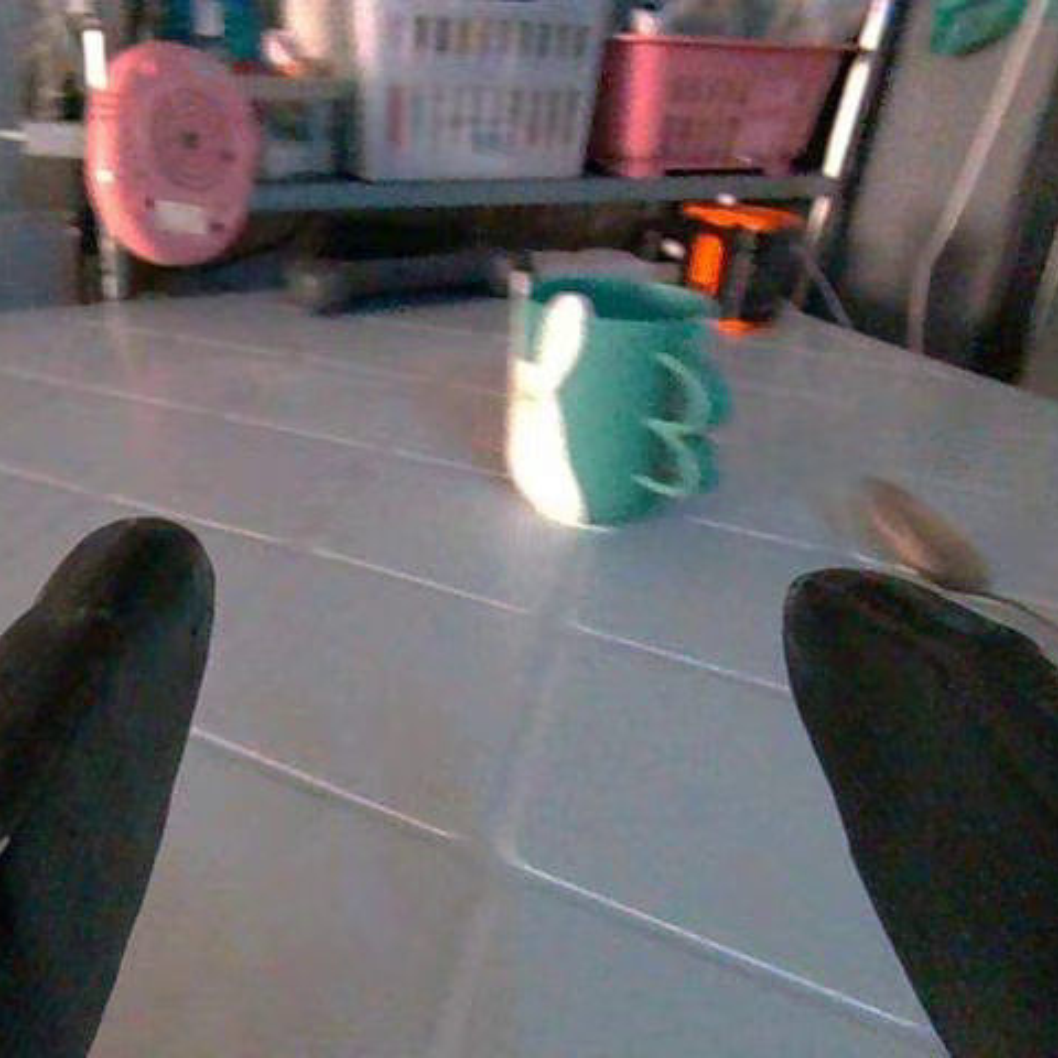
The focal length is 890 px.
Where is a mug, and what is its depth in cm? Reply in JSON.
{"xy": [620, 395], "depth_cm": 33.8}
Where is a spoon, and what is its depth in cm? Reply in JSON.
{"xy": [913, 530], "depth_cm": 35.8}
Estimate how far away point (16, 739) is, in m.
0.063
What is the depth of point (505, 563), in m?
0.353
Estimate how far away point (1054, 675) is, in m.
0.072
